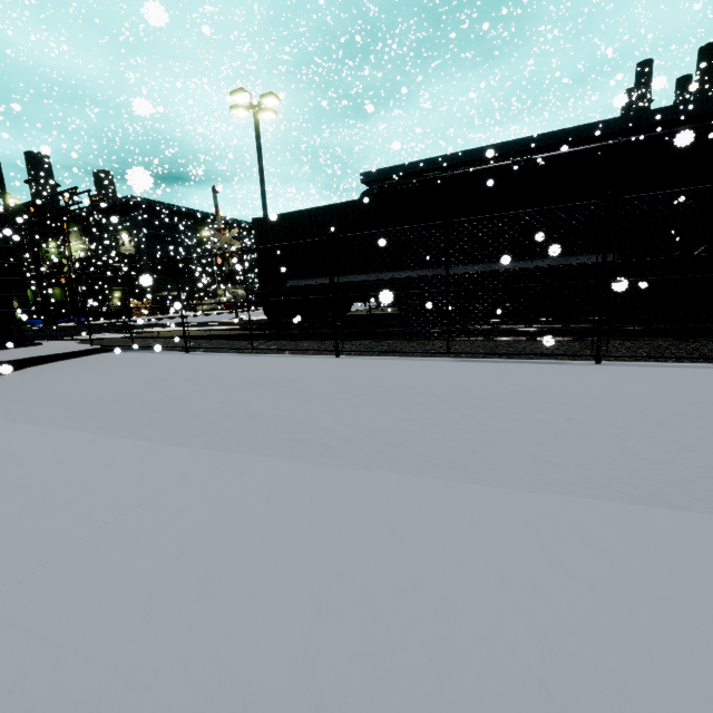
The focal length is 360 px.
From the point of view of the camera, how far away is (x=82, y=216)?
4725 cm

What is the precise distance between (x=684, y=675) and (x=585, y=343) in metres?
5.79

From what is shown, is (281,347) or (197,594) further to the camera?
(281,347)

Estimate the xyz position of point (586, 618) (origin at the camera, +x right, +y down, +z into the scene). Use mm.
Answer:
(681, 777, 1056)

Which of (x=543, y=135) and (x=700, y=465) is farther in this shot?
(x=543, y=135)

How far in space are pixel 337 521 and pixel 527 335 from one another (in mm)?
5911

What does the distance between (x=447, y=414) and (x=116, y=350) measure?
830 centimetres

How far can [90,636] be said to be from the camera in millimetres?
1082

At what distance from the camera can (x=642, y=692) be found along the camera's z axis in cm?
85

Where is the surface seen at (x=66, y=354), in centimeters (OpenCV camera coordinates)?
(-742, -4, 911)

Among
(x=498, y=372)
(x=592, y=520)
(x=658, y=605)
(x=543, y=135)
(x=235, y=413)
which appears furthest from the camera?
(x=543, y=135)

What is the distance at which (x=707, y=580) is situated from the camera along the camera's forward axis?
45.4 inches

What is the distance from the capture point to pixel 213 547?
144 cm

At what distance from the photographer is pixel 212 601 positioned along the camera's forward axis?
1.20 metres

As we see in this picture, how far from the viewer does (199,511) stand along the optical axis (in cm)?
170

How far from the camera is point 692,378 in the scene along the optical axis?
13.2 feet

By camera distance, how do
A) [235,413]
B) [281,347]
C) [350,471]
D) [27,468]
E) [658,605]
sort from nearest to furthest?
[658,605], [350,471], [27,468], [235,413], [281,347]

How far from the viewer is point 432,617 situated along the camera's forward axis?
108cm

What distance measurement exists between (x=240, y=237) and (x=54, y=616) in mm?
67230

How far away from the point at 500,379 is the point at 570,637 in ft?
12.0

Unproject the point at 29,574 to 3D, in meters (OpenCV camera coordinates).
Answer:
(-1.25, 0.84, 1.37)

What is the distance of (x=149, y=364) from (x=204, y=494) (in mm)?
6362

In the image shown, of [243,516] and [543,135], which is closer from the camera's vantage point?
[243,516]
